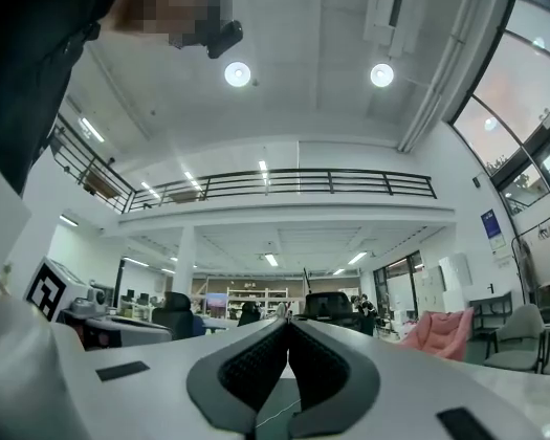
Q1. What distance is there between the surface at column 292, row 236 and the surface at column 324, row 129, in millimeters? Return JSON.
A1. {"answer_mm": 3025}

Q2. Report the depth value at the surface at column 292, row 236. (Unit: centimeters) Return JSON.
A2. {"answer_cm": 361.3}

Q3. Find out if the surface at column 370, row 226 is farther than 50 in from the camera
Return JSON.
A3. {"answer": true}

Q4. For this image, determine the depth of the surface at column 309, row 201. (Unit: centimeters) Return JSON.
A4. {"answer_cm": 267.7}

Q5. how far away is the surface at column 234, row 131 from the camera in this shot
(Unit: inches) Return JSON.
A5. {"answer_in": 166.6}

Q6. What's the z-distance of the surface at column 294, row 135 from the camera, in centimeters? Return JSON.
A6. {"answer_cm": 399.7}

